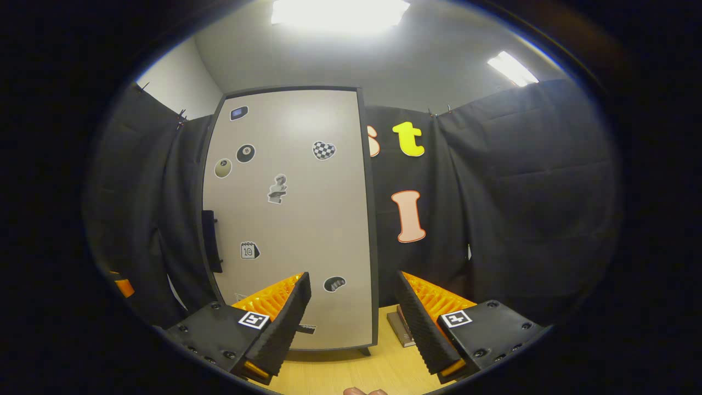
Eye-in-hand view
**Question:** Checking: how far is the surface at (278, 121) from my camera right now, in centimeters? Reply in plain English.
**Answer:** It's roughly 33.3 cm from the lens.

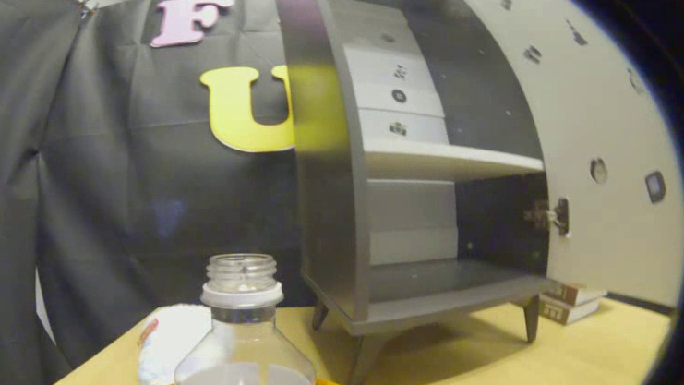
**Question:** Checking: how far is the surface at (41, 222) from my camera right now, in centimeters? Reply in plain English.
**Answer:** It's roughly 47.6 cm from the lens.

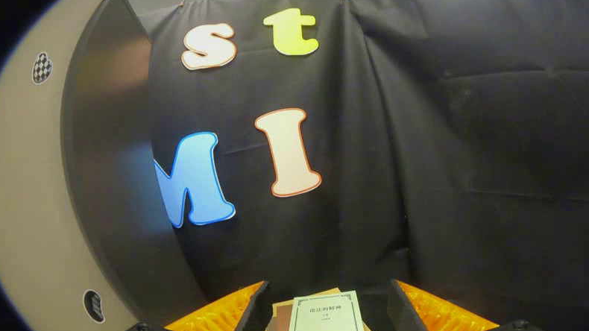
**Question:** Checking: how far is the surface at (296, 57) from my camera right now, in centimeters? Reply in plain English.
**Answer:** It's roughly 81.1 cm from the lens.

